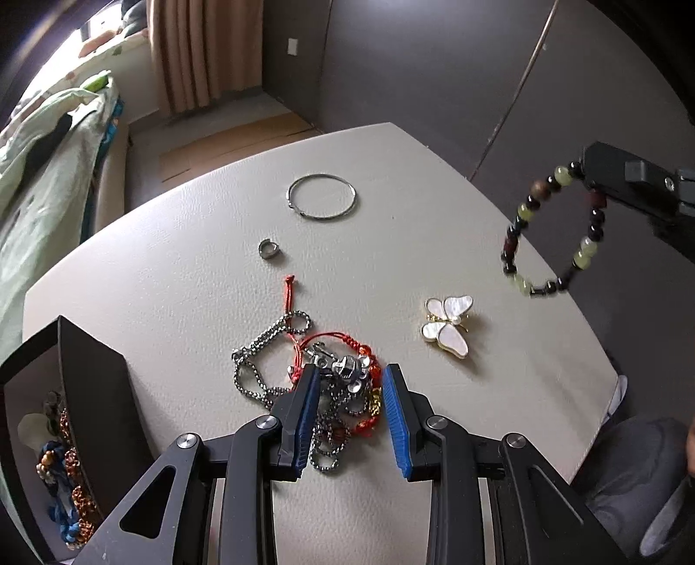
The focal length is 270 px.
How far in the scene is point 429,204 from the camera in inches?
7.81

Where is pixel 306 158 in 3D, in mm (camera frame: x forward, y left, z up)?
(207, 37, 124)

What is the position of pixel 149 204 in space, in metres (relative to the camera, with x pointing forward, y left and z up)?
(0.166, 0.167, 0.081)

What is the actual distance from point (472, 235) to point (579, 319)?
0.125 meters

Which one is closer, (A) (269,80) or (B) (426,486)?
(B) (426,486)

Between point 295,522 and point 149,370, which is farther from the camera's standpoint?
point 149,370

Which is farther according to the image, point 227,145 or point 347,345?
point 227,145

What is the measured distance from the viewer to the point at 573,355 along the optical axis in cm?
15.4

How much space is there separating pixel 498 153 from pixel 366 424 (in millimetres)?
604

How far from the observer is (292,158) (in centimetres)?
20.5

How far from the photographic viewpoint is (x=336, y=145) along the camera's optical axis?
8.68 inches

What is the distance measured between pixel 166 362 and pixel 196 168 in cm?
101.9

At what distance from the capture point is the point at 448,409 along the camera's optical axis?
131 millimetres

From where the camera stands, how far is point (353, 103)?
0.733 meters

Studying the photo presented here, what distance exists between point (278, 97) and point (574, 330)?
5.190ft

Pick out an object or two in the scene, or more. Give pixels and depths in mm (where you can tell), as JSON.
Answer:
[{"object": "large thin silver bangle", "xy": [322, 201]}, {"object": "small silver ring", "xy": [269, 251]}, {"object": "off-white table", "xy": [182, 260], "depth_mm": 149}, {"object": "open black jewelry box", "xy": [93, 391]}]

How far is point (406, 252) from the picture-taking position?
174 millimetres

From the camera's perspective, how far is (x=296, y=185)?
0.622ft
